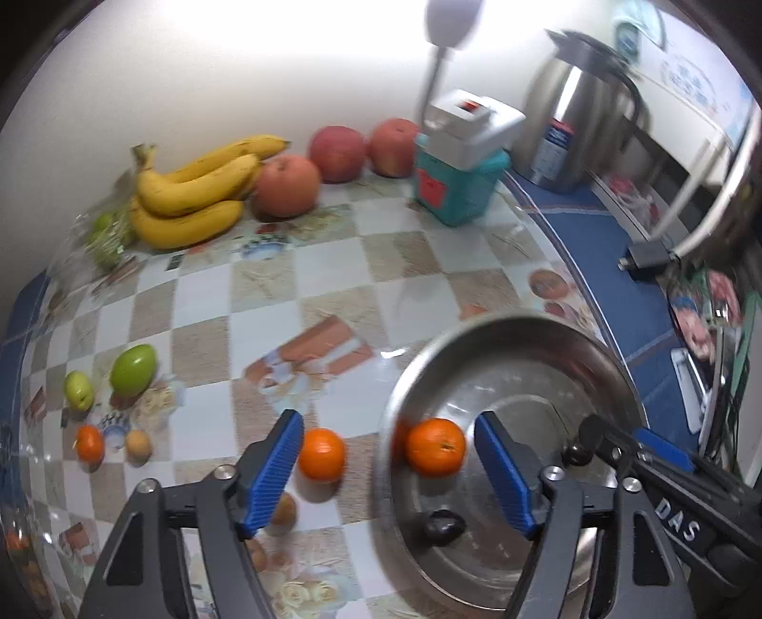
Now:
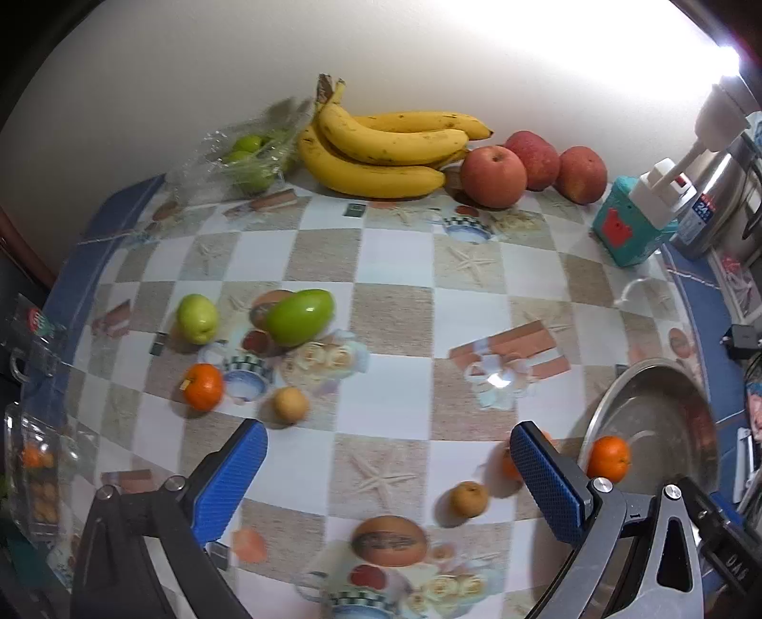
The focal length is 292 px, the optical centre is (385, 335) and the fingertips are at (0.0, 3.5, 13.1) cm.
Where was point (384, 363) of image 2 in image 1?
[195, 394]
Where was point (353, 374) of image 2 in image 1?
[176, 409]
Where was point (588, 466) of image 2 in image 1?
[391, 460]
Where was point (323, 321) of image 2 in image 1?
[152, 369]
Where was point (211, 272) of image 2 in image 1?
[86, 348]
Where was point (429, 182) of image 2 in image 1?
[227, 215]
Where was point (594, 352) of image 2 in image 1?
[407, 328]
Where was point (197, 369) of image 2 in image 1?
[82, 431]
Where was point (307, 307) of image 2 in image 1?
[134, 361]
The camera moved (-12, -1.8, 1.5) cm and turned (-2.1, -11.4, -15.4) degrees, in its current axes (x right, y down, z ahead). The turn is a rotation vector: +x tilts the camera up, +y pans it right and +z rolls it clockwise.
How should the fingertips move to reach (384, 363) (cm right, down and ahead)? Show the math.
Same point in image 1: (195, 394)
Lens distortion: too large to triangulate
Estimated depth ~ 21.5 cm
Right of the camera = (x - centre x) * depth / focal length = (384 - 385) * 21.5 / 292 = -0.1 cm
Down from the camera = (y - centre y) * depth / focal length = (363 - 335) * 21.5 / 292 = 2.1 cm
Offset = (right, down, depth) - fingertips = (-0.1, 2.1, 21.5) - (0.0, 3.5, 13.1) = (-0.1, -1.4, 8.4) cm
Between the fingers? no
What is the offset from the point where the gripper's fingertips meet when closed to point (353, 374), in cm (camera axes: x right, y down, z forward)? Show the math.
Same point in image 1: (176, 409)
Lens distortion: too large to triangulate
Estimated depth ~ 21.2 cm
Right of the camera = (x - centre x) * depth / focal length = (353 - 385) * 21.2 / 292 = -2.3 cm
Down from the camera = (y - centre y) * depth / focal length = (374 - 335) * 21.2 / 292 = 2.8 cm
Offset = (right, down, depth) - fingertips = (-2.3, 2.8, 21.2) - (0.0, 3.5, 13.1) = (-2.3, -0.7, 8.1) cm
Between the fingers? no
